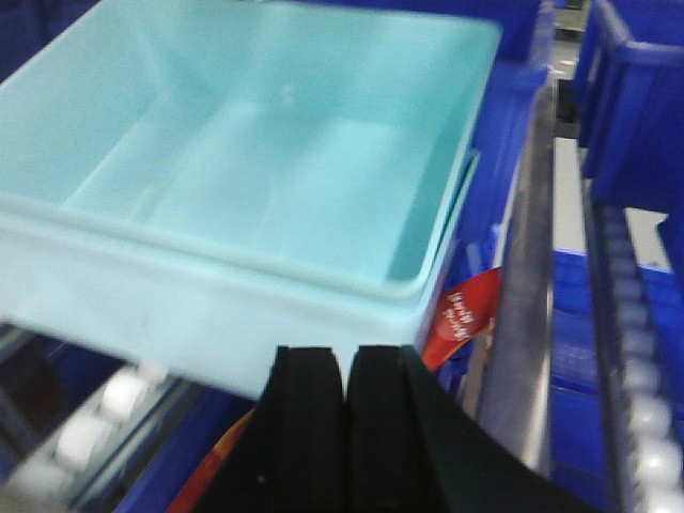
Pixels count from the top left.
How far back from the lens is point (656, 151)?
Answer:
~21.5 inches
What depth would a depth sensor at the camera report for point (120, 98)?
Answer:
~18.0 inches
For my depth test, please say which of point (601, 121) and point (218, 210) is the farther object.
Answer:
point (601, 121)
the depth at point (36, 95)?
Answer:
~14.4 inches
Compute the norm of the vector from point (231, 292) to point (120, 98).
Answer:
~10.8 inches
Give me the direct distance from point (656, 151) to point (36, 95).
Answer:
~22.1 inches
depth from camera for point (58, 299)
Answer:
~12.4 inches
